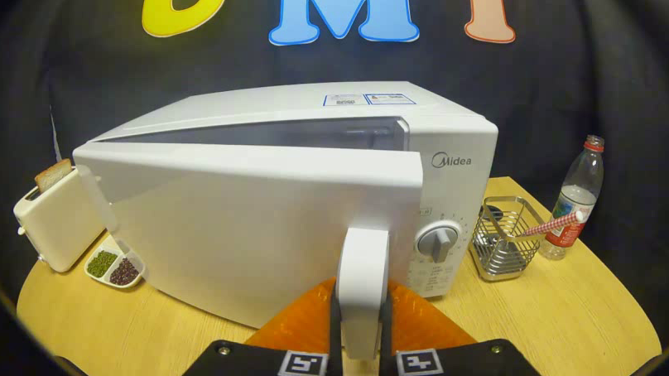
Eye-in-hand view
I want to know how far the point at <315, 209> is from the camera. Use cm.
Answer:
I'd say 12.3 centimeters.
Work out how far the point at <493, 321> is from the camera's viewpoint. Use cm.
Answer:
Around 23.6 centimeters.
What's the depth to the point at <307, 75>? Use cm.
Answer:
Somewhere near 55.8 centimeters.
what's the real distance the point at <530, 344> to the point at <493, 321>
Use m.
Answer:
Looks like 0.062 meters.
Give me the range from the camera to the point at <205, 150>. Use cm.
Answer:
Looks like 13.3 centimeters.
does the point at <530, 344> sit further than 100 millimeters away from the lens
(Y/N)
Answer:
Y
